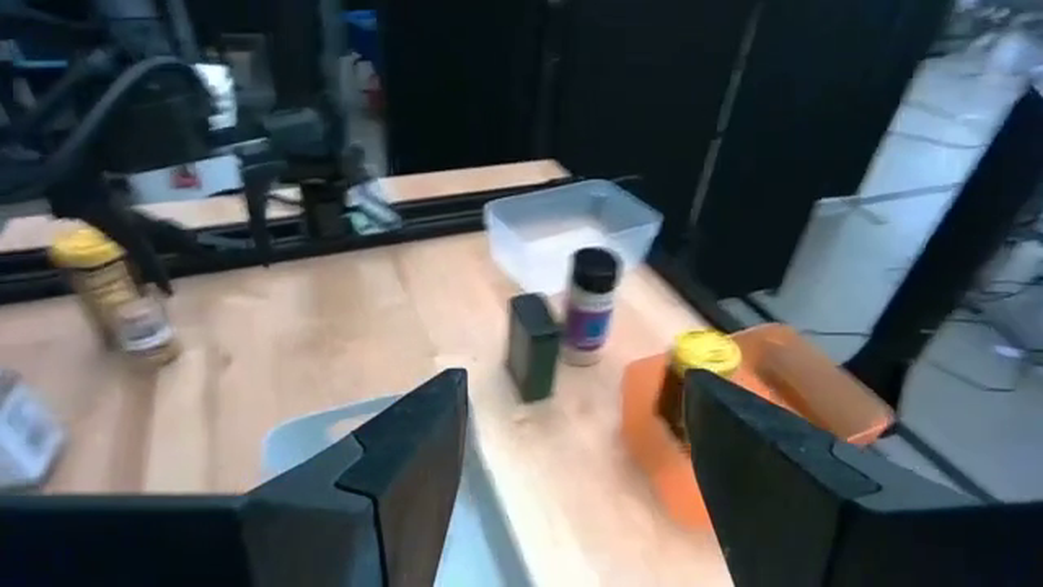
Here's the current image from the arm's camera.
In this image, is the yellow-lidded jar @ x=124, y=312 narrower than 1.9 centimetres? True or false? false
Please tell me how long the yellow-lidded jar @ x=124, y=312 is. 12.9 centimetres
